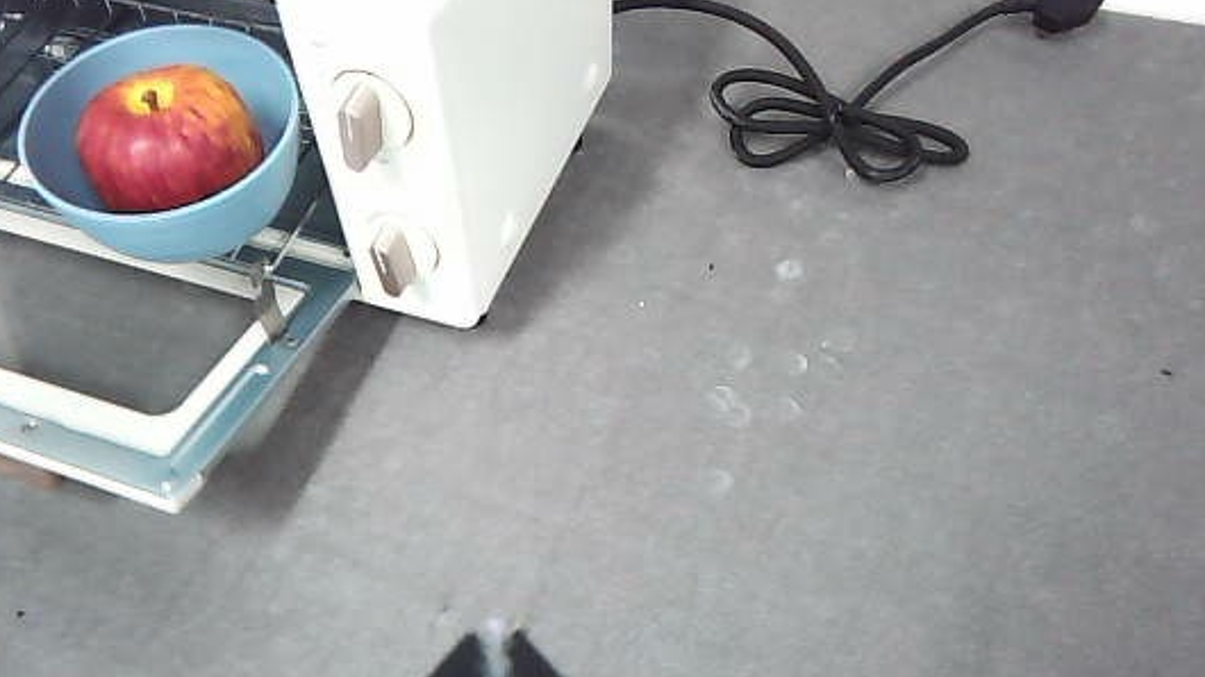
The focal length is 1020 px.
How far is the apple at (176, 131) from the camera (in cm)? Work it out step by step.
Real size ≈ 7.2 cm
Opposite edges: (88, 176), (243, 98)
Size in pixels = √((243 - 88)² + (176 - 98)²) = 174 px
Depth = focal length · real size / size in pixels = 1020 · 7.2 / 174 = 42.2 cm
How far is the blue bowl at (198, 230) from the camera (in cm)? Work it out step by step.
Real size ≈ 11.4 cm
Opposite edges: (19, 143), (298, 143)
Size in pixels = 298 - 19 = 279 px
Depth = focal length · real size / size in pixels = 1020 · 11.4 / 279 = 41.7 cm
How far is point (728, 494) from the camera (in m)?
0.482
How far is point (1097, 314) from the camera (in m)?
0.520
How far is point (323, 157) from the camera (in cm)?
44.8
